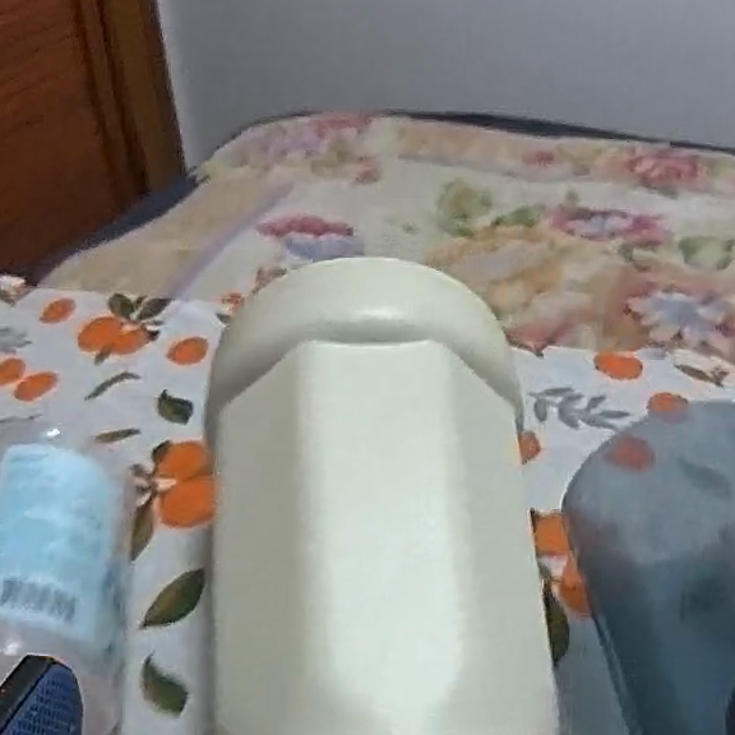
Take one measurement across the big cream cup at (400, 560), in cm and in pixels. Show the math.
Physical size ≈ 6.9 cm
Edges: (209, 573), (534, 551)
Size in the image = sqrt((534 - 209)^2 + (573 - 551)^2) = 326 px
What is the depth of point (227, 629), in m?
0.154
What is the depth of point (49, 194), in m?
1.081
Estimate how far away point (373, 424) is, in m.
0.170
